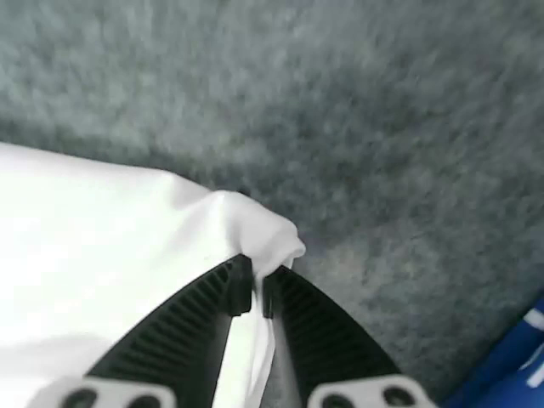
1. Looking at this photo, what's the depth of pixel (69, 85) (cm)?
About 11.1 centimeters.
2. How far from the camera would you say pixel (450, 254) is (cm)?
About 13.1 centimeters.
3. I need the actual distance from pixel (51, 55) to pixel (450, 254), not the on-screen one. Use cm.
About 13.7 centimeters.
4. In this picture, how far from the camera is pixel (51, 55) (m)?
About 0.107 meters.
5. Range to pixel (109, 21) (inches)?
About 4.1 inches.
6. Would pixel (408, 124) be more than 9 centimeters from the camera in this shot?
Yes.
